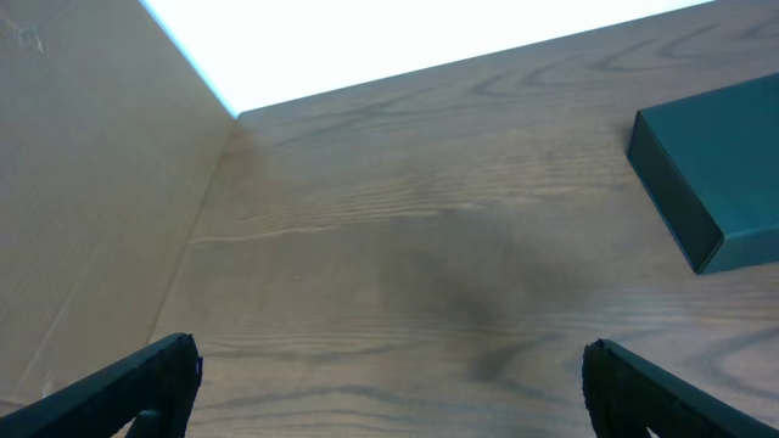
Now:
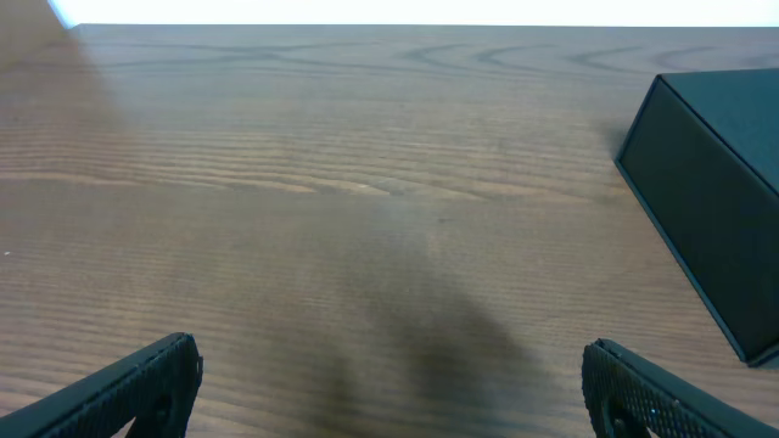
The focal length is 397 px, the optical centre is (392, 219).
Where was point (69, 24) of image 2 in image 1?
[235, 115]
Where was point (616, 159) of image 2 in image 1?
[627, 154]
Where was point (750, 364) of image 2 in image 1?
[697, 273]
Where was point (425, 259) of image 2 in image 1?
[514, 244]
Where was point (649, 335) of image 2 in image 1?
[643, 267]
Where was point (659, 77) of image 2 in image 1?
[638, 112]
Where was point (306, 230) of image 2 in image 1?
[444, 238]
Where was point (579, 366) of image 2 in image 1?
[604, 288]
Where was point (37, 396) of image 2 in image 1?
[350, 338]
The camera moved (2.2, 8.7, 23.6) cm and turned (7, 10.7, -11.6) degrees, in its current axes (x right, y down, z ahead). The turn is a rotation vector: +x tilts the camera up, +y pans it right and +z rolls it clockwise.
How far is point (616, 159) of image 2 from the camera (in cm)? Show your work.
Same point in image 1: (627, 154)
Lens distortion: small
Corrected for the turn = (627, 154) rotated by (-7, -10.7, 11.6) degrees = (538, 243)
Shift in y = 243 - 159 = 84 px
Pixels from centre = 243 - 219 = 24 px
Depth = (focal length * move down - pixels from centre * move ahead) / shift = (397 * 8.7 - 24 * 23.6) / 84 = (3453.9 - 566.4) / 84 = 2887.5 / 84 = 34.4 cm
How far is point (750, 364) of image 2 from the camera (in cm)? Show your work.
Same point in image 1: (697, 273)
Lens distortion: small
Corrected for the turn = (697, 273) rotated by (-7, -10.7, 11.6) degrees = (581, 363)
Shift in x = 581 - 750 = -169 px
Pixels from centre = 581 - 392 = 189 px
Depth = (focal length * move right - pixels from centre * move ahead) / shift = (397 * 2.2 - 189 * 23.6) / (-169) = (873.4 - 4460.4) / (-169) = -3587 / (-169) = 21.2 cm
